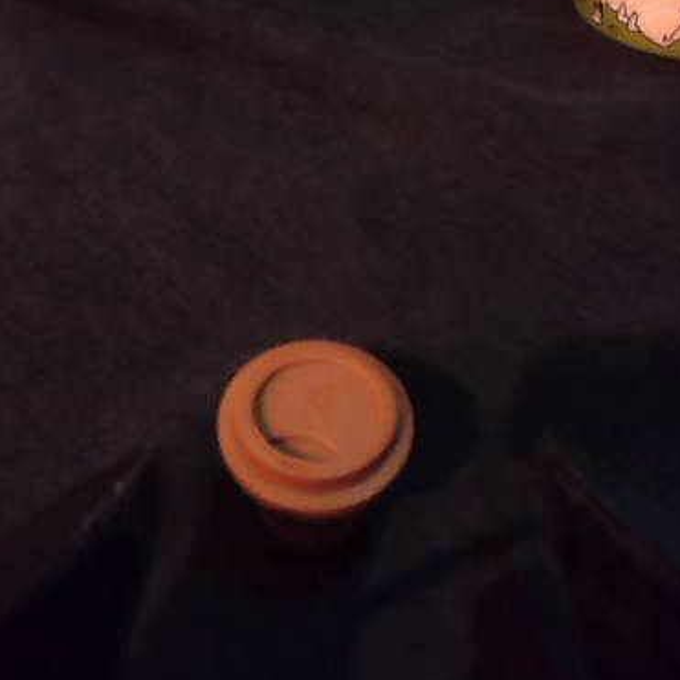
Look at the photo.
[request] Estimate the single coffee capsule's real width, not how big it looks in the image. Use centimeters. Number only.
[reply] 2.9
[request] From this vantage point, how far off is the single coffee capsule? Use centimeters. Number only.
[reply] 12.0
